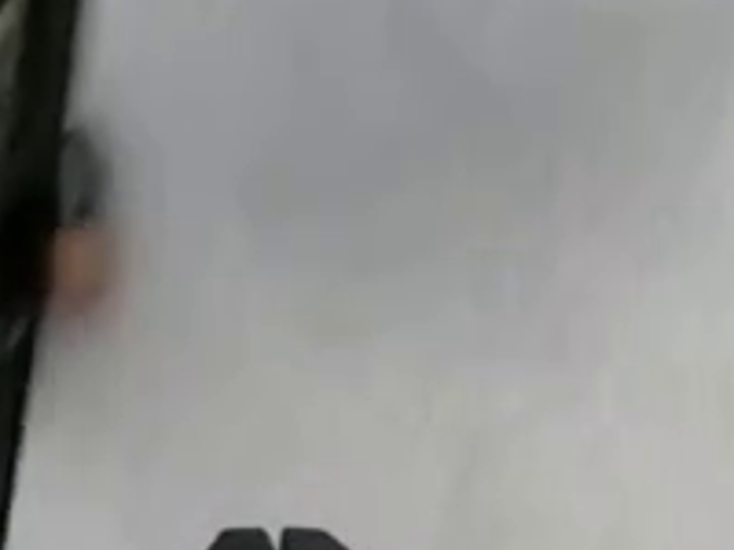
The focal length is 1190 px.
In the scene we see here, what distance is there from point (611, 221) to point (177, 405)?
4.27 inches

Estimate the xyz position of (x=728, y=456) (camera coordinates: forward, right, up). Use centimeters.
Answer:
(25.9, 7.3, -3.8)

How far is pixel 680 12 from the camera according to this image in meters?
0.296

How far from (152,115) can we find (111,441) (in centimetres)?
8.9

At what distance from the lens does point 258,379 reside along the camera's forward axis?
0.934ft

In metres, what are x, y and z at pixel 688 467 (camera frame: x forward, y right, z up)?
(0.260, 0.066, -0.041)

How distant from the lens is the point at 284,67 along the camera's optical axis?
314mm

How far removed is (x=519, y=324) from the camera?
27.7 centimetres

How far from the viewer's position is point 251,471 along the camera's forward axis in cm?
27.7

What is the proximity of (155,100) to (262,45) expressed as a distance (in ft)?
0.104

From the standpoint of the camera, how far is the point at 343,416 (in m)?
0.277

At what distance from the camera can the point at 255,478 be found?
27.6cm

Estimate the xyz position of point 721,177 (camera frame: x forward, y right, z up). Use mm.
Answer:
(280, 76, 21)

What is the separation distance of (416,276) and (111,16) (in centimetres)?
11.9

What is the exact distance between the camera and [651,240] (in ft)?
0.913

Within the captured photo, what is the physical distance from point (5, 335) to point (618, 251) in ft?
0.481

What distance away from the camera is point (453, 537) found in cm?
26.3
